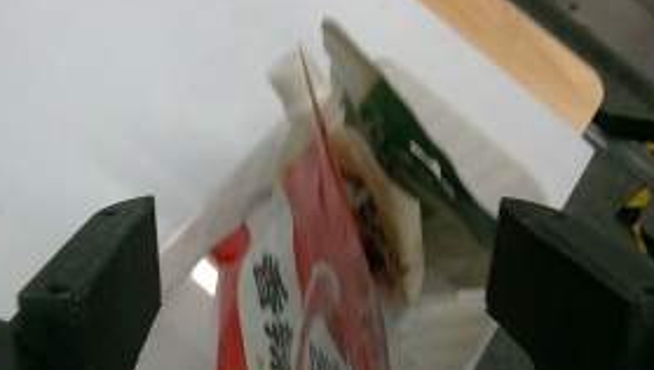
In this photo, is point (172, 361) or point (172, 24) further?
point (172, 24)

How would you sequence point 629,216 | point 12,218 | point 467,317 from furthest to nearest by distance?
point 629,216
point 467,317
point 12,218

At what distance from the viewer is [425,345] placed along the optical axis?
31.5cm

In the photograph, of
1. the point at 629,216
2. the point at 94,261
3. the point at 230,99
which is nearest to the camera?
the point at 94,261

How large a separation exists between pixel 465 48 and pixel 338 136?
275 mm

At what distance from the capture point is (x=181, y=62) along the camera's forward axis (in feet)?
1.12

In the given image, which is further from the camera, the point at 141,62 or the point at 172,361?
the point at 141,62

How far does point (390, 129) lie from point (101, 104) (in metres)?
0.21

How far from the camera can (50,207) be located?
0.932 ft

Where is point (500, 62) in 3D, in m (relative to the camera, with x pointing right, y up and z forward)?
(0.146, 0.105, 0.450)

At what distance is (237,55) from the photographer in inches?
14.01

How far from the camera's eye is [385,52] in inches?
15.50

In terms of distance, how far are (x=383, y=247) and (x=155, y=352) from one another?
16.2cm

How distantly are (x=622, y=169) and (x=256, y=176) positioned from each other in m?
1.22

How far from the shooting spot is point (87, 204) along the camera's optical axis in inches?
11.45

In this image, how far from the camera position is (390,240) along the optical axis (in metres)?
0.18

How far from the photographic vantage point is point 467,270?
0.25 meters

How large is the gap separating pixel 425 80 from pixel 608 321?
339 millimetres

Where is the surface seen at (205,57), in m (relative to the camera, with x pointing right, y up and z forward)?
(-0.085, 0.088, 0.347)

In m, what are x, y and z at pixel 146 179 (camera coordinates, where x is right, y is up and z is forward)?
(-0.112, 0.004, 0.307)

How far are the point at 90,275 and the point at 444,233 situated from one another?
7.17 inches

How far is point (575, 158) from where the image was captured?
1.359 feet
